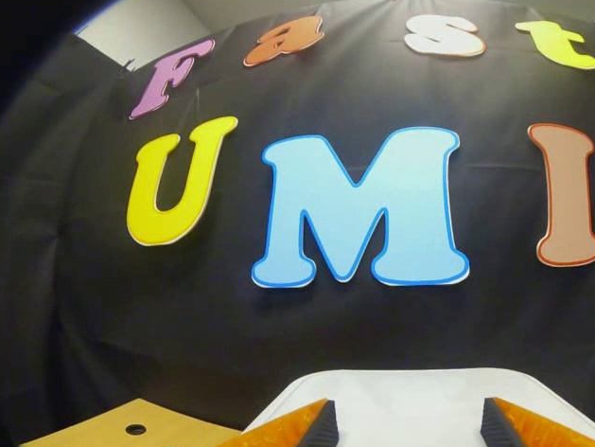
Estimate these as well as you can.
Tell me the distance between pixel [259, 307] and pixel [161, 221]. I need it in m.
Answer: About 0.296 metres.
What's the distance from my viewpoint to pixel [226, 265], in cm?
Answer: About 53.0 centimetres.
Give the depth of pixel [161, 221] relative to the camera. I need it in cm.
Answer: About 58.5 centimetres.
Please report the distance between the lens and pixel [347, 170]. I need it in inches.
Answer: About 18.7 inches.
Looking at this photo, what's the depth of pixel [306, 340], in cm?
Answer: About 45.5 centimetres.
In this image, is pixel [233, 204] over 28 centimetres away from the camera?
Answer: Yes.
